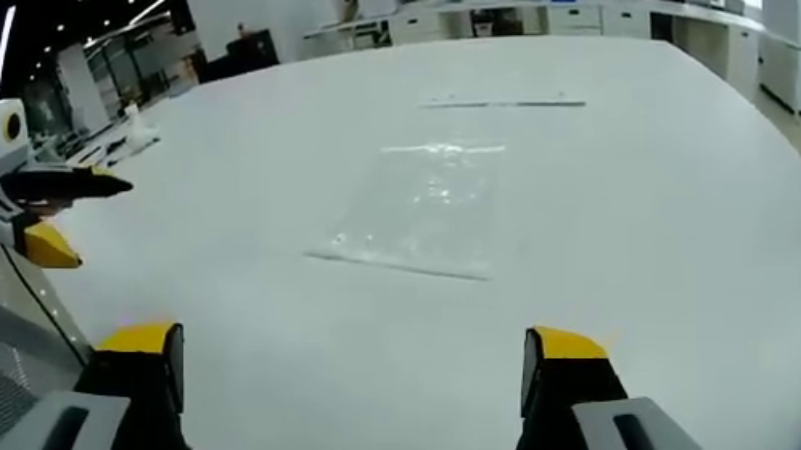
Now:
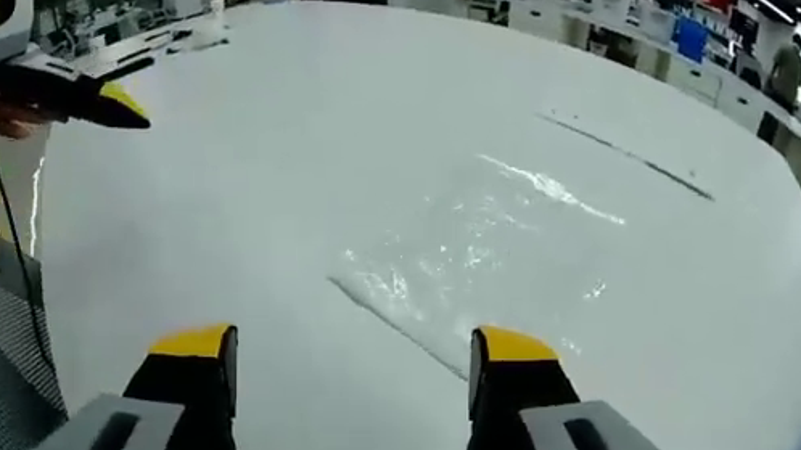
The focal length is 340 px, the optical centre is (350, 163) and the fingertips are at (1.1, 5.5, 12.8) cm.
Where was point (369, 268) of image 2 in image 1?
[333, 236]
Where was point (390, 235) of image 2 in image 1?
[336, 215]
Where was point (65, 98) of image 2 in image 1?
[67, 186]
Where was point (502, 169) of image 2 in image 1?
[402, 151]
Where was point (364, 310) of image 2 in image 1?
[339, 260]
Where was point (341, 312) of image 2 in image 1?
[325, 267]
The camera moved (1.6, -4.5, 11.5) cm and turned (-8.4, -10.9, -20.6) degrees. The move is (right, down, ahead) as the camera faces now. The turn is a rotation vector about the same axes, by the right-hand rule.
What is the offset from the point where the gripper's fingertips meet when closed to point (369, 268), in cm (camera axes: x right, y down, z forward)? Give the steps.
Same point in image 1: (333, 236)
Lens distortion: small
Corrected for the turn = (333, 236) rotated by (8.4, 10.9, 20.6) degrees = (381, 187)
Shift in y = 187 - 268 = -81 px
Pixels from centre = 187 - 163 = 24 px
Depth = (focal length * move down - pixels from centre * move ahead) / shift = (340 * (-4.5) - 24 * 11.5) / (-81) = (-1530 - 276) / (-81) = -1806 / (-81) = 22.3 cm
Right of the camera ≈ 1.3 cm
Down from the camera ≈ 7.1 cm
From the fingertips = (right, down, depth) - fingertips = (1.3, 7.1, 22.3) - (1.1, 5.5, 12.8) = (0.2, 1.6, 9.5) cm
Between the fingers? no
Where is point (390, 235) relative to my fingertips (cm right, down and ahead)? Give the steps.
Same point in image 1: (336, 215)
Lens distortion: small
Corrected for the turn = (336, 215) rotated by (8.4, 10.9, 20.6) degrees = (391, 169)
Shift in y = 169 - 235 = -66 px
Pixels from centre = 169 - 163 = 6 px
Depth = (focal length * move down - pixels from centre * move ahead) / shift = (340 * (-4.5) - 6 * 11.5) / (-66) = (-1530 - 69) / (-66) = -1599 / (-66) = 24.2 cm
Right of the camera = (x - centre x) * depth / focal length = (390 - 350) * 24.2 / 340 = 2.8 cm
Down from the camera = (y - centre y) * depth / focal length = (235 - 163) * 24.2 / 340 = 5.1 cm
From the fingertips = (right, down, depth) - fingertips = (2.8, 5.1, 24.2) - (1.1, 5.5, 12.8) = (1.7, -0.4, 11.4) cm
Between the fingers? no
